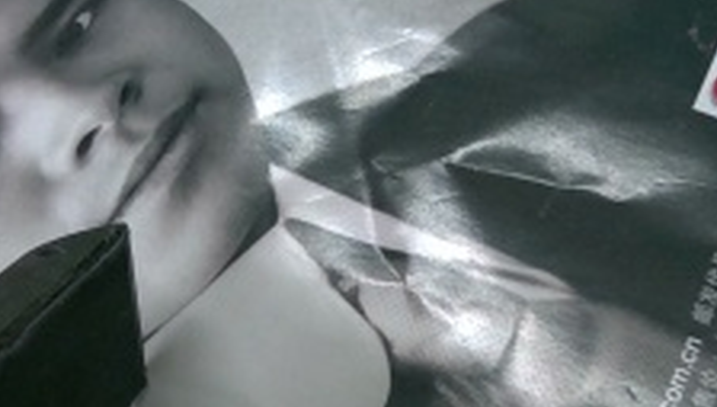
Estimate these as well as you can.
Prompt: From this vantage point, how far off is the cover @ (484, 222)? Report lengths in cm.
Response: About 8.2 centimeters

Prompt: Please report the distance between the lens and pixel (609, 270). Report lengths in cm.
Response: About 7.6 centimeters

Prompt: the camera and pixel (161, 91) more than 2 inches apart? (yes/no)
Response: Yes

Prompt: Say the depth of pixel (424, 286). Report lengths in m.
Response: About 0.081 meters

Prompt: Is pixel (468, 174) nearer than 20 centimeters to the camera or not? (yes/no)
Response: Yes

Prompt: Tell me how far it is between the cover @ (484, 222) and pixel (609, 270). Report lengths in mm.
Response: About 15 millimeters

